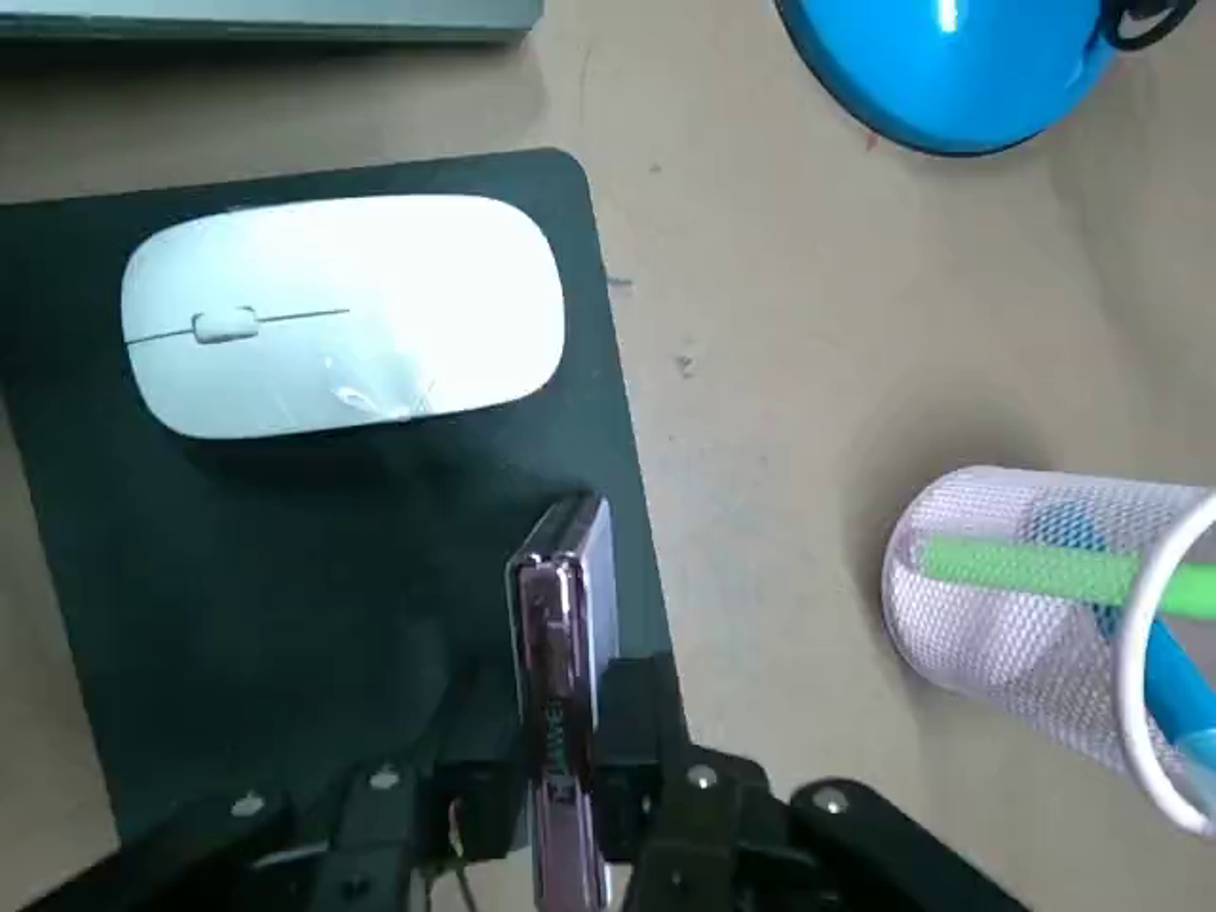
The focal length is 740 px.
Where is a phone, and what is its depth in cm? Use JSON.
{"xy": [555, 660], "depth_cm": 13.1}
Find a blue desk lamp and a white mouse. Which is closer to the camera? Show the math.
Blue desk lamp: at (947, 76), depth ≈ 24.2 cm
White mouse: at (297, 318), depth ≈ 18.2 cm
Depths: 18.2 < 24.2
Answer: white mouse
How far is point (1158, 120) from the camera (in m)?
0.28
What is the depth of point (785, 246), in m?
0.24
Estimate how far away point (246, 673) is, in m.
0.21
